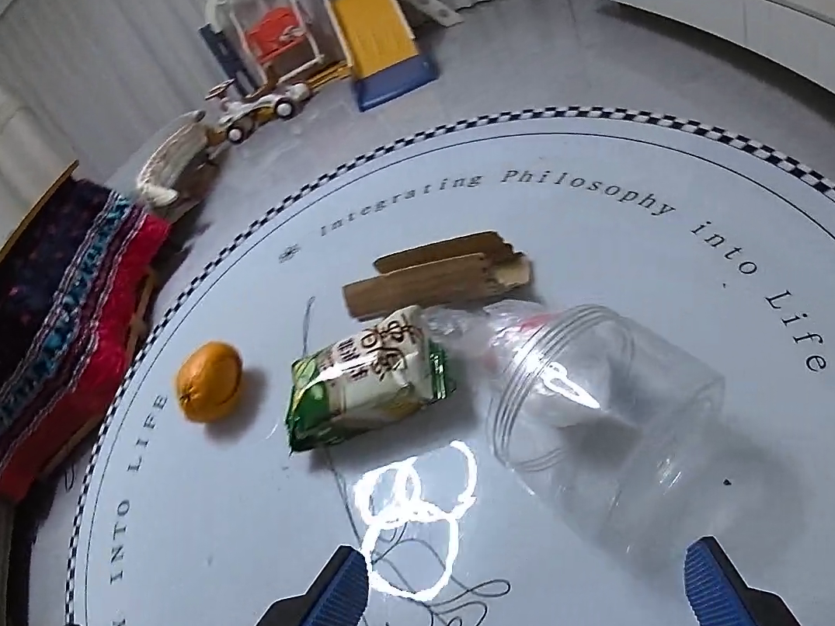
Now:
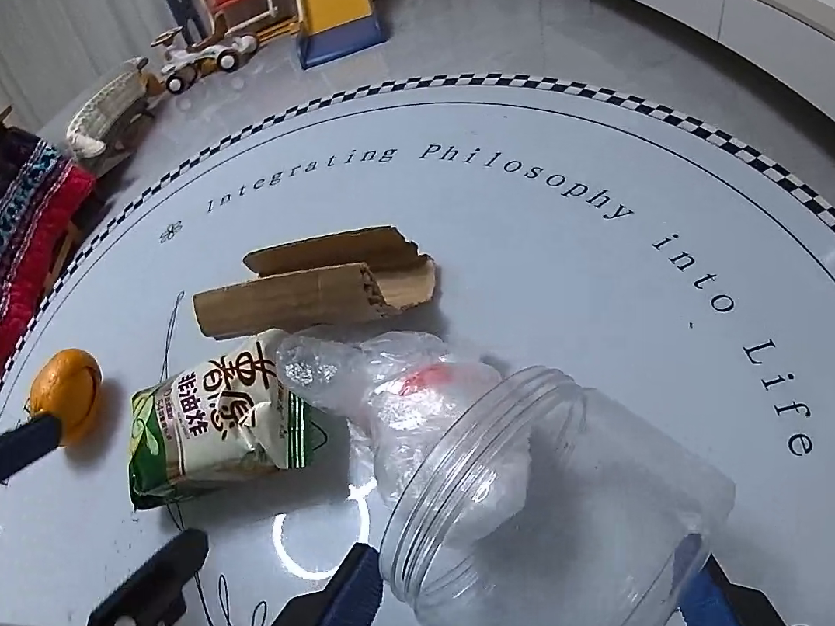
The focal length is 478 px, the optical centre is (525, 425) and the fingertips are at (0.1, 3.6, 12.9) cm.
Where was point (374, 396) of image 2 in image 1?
[498, 339]
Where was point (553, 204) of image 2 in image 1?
[612, 208]
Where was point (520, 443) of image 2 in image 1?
[579, 351]
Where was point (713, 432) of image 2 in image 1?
[745, 358]
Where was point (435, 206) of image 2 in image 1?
[520, 216]
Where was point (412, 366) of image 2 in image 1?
[523, 318]
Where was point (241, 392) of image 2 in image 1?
[393, 347]
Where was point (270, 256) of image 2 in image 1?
[397, 259]
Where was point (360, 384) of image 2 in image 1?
[487, 333]
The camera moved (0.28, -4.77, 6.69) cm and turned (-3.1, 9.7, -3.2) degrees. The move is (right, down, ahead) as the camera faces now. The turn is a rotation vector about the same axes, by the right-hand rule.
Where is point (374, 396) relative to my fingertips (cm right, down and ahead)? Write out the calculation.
Same point in image 1: (498, 339)
Lens distortion: small
Corrected for the turn = (498, 339) rotated by (3.1, -9.7, 3.2) degrees = (420, 306)
Parallax in y = 306 − 396 = -90 px
Pixels from centre = 306 − 425 = -119 px
Depth = (focal length × move down − pixels from centre × move ahead) / parallax = (478 × (-4.77) − (-119) × 6.69) / (-90) = (-2280.06 − (-796.11)) / (-90) = -1483.95 / (-90) = 16.5 cm
Right of the camera ≈ -5.4 cm
Down from the camera ≈ -1.0 cm
From the fingertips = (right, down, depth) − fingertips = (-5.4, -1.0, 16.5) − (0.1, 3.6, 12.9) = (-5.5, -4.6, 3.6) cm
Would the fingertips close on that exact spot? no
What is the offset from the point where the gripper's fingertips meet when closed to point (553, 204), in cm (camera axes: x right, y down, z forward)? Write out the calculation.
Same point in image 1: (612, 208)
Lens distortion: too large to triangulate
Estimated depth ≈ 25.3 cm
Right of the camera ≈ 1.6 cm
Down from the camera ≈ -12.6 cm
From the fingertips = (right, down, depth) − fingertips = (1.6, -12.6, 25.3) − (0.1, 3.6, 12.9) = (1.5, -16.2, 12.4) cm
Would the fingertips close on that exact spot? no
